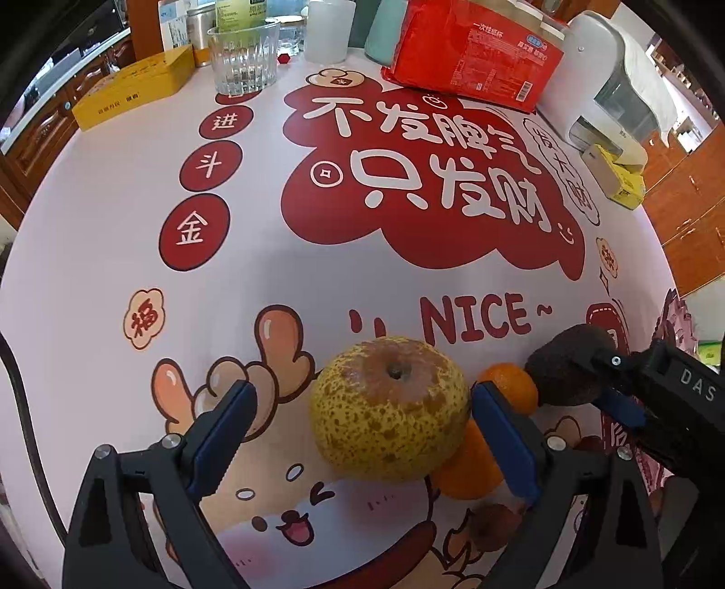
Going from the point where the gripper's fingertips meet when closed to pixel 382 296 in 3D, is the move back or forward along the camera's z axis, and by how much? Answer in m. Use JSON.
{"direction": "forward", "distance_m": 0.038}

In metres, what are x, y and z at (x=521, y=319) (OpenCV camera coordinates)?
(0.120, 0.009, 0.183)

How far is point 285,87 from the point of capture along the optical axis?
9.23 inches

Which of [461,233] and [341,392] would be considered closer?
[341,392]

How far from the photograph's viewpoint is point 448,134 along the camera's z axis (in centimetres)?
24.6

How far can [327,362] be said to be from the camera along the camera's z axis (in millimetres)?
149

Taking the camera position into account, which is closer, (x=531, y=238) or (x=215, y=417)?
(x=215, y=417)

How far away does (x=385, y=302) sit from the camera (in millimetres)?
167

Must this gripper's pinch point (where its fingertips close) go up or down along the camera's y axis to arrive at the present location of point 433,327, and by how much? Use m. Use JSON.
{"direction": "up", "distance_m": 0.022}

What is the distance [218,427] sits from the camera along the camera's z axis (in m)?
0.08

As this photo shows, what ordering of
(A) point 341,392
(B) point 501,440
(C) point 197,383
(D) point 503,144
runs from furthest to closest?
(D) point 503,144, (C) point 197,383, (A) point 341,392, (B) point 501,440

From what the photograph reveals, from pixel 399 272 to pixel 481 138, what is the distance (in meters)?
0.23

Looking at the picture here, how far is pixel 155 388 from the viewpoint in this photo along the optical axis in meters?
0.12

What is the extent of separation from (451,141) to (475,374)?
0.758 ft

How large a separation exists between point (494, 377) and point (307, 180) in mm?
182

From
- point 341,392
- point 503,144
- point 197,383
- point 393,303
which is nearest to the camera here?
point 341,392

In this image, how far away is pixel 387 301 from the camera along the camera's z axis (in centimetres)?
16.8

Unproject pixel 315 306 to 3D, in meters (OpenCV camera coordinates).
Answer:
(-0.026, 0.000, 0.159)

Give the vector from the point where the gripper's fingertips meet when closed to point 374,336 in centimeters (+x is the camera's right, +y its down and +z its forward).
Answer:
(0.8, -1.8, 2.9)

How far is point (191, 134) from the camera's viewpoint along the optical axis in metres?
0.19

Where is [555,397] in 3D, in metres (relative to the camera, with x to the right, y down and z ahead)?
(0.126, 0.058, 0.141)

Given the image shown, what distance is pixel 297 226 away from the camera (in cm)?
17.4

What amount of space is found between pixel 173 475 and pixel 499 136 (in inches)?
16.12

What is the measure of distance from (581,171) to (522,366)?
0.39 metres

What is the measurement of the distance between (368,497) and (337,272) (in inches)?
5.25

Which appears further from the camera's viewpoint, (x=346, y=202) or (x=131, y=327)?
(x=346, y=202)

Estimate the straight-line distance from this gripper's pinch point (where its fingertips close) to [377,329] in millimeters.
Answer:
39
